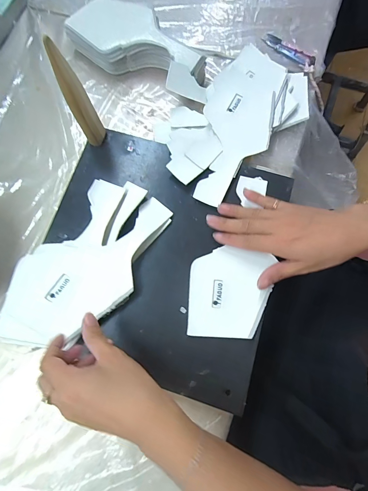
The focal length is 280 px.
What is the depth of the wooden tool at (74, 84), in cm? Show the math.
Opposite edges: (44, 35), (100, 144)
Real span parallel to the image plane ≈ 15.1 cm
Apparent span = √((100 − 44)² + (144 − 35)²) = 123 px
Distance from the camera = focal length × real span ÷ apparent span = 280 × 15.1 ÷ 123 = 34.4 cm
